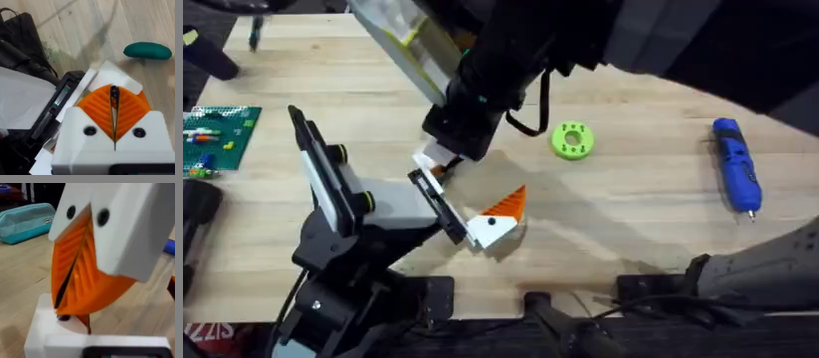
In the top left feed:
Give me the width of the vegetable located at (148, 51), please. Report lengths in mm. Just about 32 millimeters.
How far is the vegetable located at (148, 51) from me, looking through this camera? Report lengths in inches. Depth: 13.2 inches.
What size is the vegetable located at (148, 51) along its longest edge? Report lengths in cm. 9.0 centimeters end to end.
